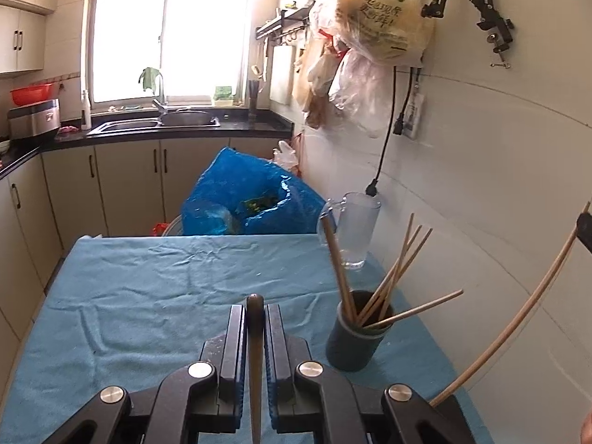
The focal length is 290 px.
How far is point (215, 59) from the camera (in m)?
1.725
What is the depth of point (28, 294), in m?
1.111
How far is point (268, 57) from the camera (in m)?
1.564
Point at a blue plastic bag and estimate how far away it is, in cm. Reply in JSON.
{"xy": [238, 182], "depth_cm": 89.9}
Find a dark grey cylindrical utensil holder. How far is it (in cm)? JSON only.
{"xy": [350, 347], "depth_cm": 35.7}
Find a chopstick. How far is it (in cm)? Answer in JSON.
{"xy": [337, 262], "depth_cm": 36.2}
